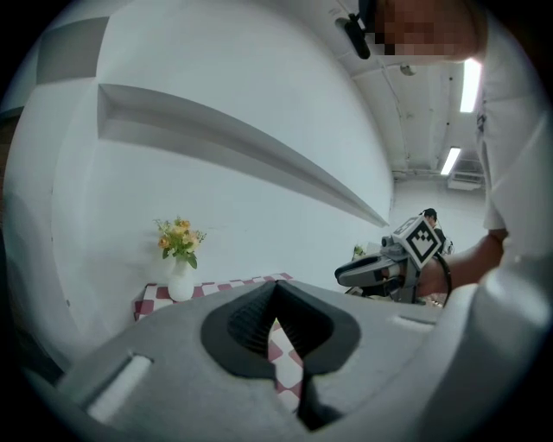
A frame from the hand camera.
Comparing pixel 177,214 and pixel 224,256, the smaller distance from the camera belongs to pixel 177,214.
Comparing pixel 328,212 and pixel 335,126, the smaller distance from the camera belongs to pixel 335,126.
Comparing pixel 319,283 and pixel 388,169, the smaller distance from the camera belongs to pixel 319,283.
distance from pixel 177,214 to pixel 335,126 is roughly 1.175 m
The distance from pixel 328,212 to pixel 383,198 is 2.054 m.
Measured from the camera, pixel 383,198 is 2.226 m away.
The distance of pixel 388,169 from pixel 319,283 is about 3.360 m.
